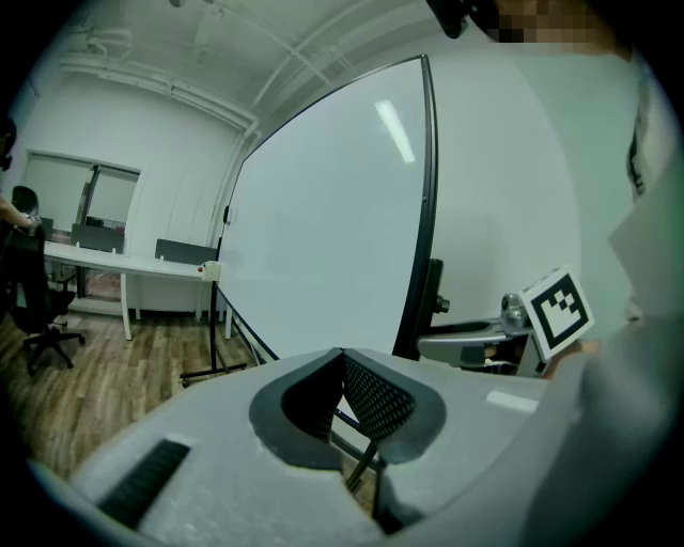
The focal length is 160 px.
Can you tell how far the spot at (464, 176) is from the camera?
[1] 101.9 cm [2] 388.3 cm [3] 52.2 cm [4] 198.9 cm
[3] 52.2 cm

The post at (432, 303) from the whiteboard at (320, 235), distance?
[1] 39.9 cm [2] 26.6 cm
[2] 26.6 cm

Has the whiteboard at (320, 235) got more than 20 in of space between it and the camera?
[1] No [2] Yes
[1] No

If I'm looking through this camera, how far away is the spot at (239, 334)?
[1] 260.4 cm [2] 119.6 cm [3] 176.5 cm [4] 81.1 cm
[3] 176.5 cm

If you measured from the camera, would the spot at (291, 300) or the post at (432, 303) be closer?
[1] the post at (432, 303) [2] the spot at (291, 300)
[1] the post at (432, 303)

